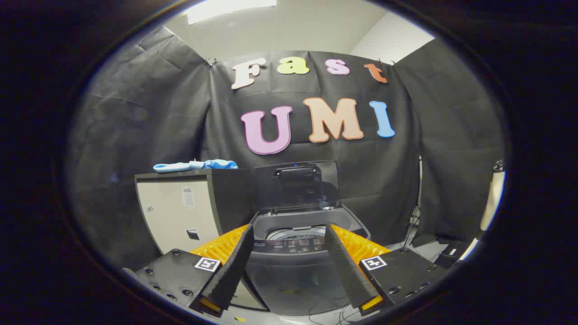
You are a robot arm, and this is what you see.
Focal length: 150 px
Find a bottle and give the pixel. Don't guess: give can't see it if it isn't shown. can't see it
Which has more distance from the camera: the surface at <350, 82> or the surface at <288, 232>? The surface at <350, 82>.
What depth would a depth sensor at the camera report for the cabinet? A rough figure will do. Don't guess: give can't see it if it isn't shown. Around 28 centimeters.
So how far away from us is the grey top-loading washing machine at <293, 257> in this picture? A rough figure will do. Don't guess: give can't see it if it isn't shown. Around 26 centimeters.
